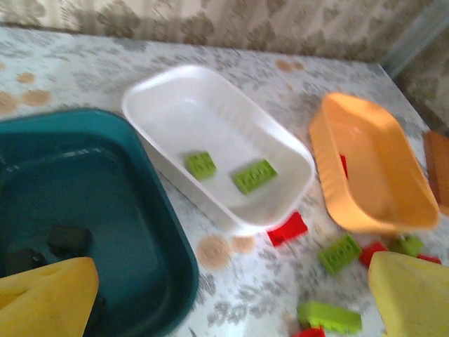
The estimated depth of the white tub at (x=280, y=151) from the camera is 402 millimetres.
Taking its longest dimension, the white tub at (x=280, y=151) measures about 247 millimetres.
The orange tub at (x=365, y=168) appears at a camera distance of 489 millimetres.
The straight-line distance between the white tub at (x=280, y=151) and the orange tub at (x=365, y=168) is 192 millimetres.
